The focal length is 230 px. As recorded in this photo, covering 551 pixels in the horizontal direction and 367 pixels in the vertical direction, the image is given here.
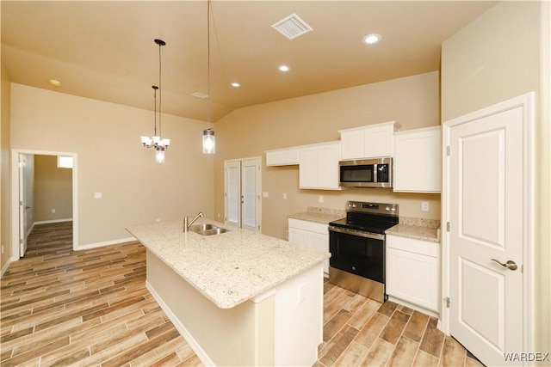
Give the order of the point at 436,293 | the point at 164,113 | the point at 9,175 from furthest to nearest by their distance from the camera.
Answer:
the point at 164,113, the point at 9,175, the point at 436,293

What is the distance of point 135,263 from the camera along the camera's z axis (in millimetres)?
4082

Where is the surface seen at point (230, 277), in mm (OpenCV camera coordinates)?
(-299, 620, 1489)

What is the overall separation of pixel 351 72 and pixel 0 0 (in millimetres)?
3825

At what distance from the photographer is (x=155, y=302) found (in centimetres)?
281

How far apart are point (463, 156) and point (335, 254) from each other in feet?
6.21

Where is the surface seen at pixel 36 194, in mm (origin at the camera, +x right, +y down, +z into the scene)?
(-7760, 364, 7324)

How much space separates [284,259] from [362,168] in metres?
1.98

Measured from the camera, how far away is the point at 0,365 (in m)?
1.86

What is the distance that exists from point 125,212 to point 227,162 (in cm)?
272

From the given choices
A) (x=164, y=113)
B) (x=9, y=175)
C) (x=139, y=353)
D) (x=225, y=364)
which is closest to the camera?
(x=225, y=364)

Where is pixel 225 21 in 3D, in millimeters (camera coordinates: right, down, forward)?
(-496, -1622, 2260)

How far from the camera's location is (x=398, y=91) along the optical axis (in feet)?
10.6

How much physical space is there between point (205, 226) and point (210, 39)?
2.31 meters

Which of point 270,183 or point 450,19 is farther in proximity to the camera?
point 270,183

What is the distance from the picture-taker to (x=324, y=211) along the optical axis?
4.07 m

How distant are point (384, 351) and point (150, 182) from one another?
5.69 meters

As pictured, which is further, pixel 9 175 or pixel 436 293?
pixel 9 175

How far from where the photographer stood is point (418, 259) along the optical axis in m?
2.51

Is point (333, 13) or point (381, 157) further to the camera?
point (381, 157)

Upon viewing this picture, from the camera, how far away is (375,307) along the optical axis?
106 inches

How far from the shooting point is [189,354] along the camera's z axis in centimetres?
199

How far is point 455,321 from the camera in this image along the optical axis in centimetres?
214
